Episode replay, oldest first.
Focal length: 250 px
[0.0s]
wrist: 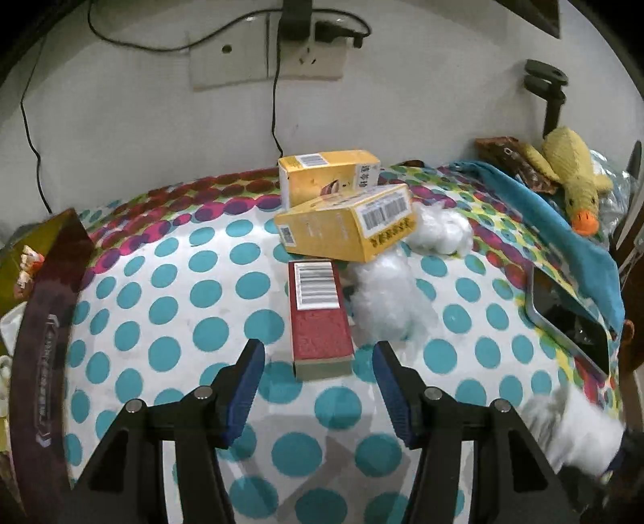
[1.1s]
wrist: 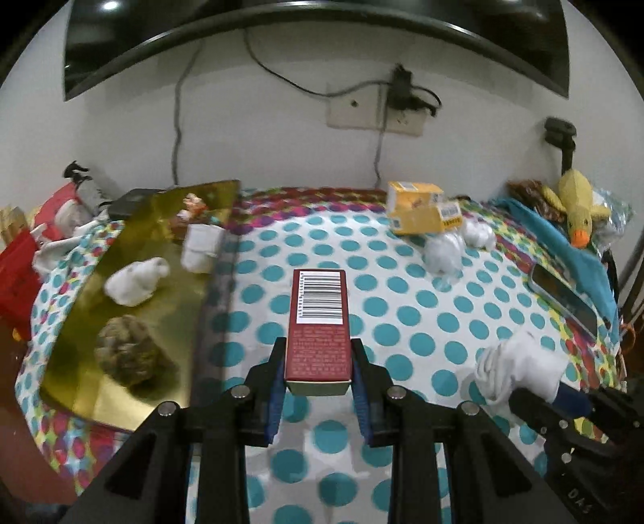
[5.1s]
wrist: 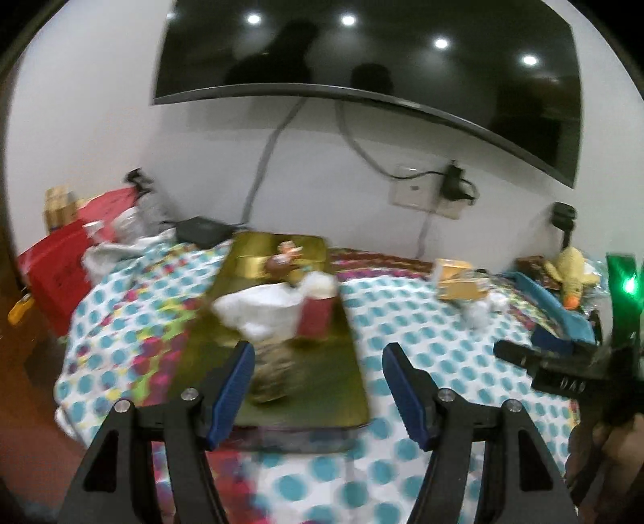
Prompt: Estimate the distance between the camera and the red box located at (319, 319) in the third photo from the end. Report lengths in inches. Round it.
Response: 5 inches

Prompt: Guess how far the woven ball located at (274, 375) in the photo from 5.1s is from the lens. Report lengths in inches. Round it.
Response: 7 inches

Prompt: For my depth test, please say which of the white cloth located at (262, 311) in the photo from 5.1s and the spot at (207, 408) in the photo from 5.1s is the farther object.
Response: the white cloth located at (262, 311) in the photo from 5.1s

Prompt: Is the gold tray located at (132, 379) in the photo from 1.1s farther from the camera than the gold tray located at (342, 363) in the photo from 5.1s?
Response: no

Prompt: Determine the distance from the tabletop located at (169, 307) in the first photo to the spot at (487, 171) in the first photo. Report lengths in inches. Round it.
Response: 17 inches

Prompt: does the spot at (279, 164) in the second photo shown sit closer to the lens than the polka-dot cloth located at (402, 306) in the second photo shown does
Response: no

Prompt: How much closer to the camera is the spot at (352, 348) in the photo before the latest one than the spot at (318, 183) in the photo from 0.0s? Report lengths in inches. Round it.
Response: 3 inches

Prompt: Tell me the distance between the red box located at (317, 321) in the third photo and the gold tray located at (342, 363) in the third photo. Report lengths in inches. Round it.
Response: 2 inches

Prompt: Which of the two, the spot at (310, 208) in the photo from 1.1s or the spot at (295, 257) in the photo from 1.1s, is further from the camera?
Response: the spot at (310, 208) in the photo from 1.1s

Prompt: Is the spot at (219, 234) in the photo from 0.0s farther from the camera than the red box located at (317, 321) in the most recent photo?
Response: no

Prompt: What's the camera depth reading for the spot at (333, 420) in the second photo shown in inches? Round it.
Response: 6 inches

